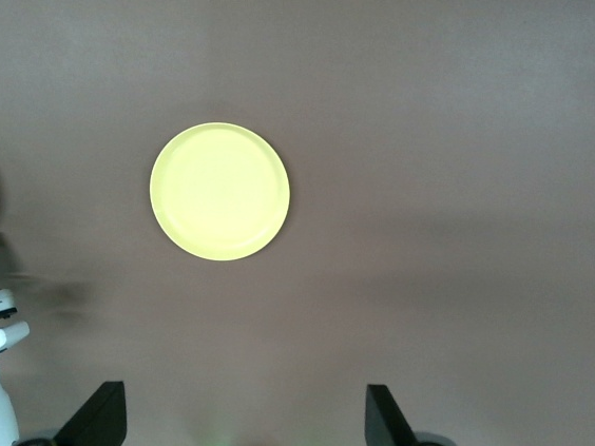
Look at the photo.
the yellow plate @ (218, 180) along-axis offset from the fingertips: 0.40 m
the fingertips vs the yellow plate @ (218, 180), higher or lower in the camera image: Lower
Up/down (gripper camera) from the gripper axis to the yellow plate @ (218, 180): Up
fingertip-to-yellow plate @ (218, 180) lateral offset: Left: 0.06 m
